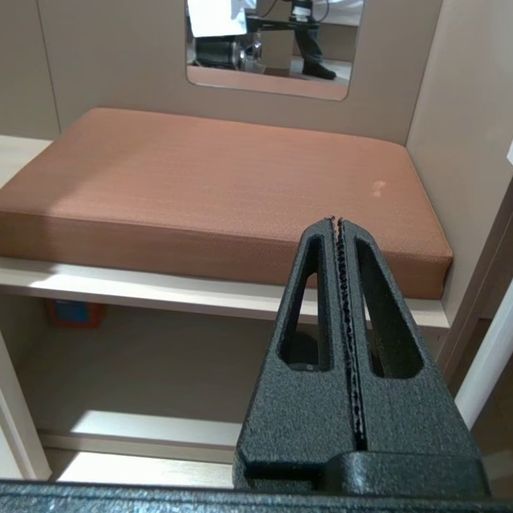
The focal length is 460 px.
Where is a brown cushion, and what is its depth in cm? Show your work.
Position in the image: (217, 179)
Edge pixels: (12, 178), (438, 221)
Span in pixels = √((438 − 12)² + (221 − 178)²) = 428 px
Real span ≈ 66.8 cm
Distance = focal length × real span / span in pixels = 460 × 66.8 / 428 = 71.8 cm
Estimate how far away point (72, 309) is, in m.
1.014
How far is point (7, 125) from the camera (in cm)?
100.6
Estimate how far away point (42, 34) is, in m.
0.898
